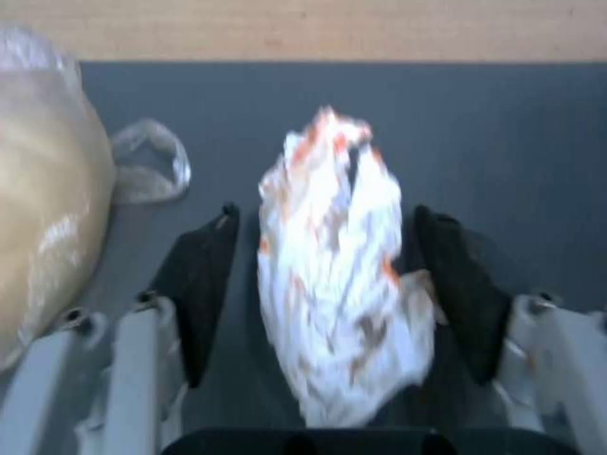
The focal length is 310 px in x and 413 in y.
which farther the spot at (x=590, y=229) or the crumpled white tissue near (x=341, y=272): the spot at (x=590, y=229)
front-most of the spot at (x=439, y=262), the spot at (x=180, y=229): the spot at (x=439, y=262)
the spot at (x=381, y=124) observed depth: 151mm
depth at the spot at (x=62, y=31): 201mm
